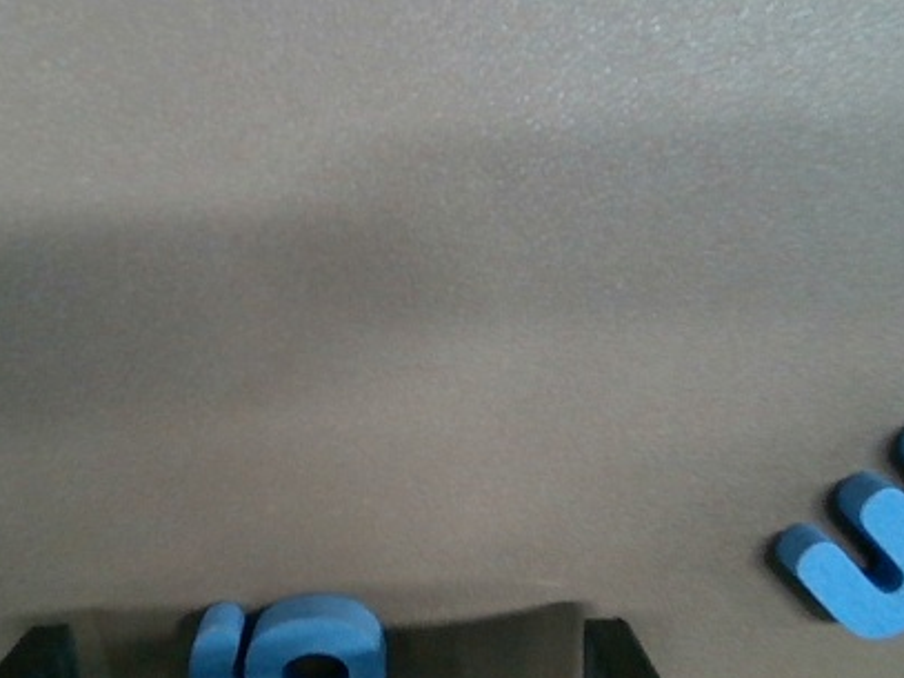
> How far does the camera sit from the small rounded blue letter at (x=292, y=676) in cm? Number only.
14.6
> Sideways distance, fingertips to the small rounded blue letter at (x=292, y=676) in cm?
left by 0.6
